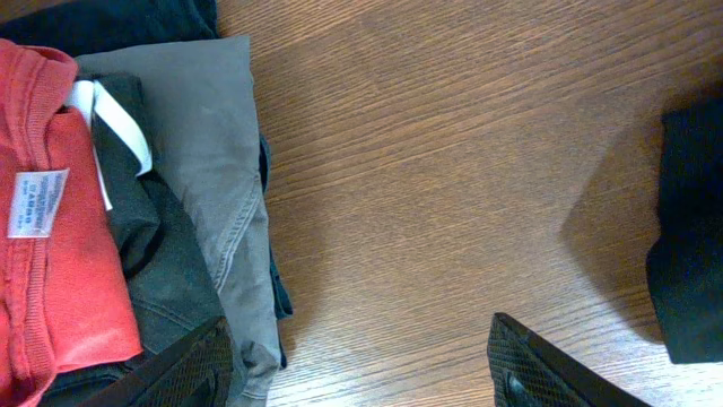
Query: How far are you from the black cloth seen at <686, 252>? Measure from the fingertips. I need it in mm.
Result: 225 mm
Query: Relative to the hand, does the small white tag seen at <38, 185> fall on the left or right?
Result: Left
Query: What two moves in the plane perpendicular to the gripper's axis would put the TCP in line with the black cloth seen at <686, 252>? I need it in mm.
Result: Right 191 mm and down 47 mm
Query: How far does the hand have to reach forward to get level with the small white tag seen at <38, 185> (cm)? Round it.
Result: 10 cm
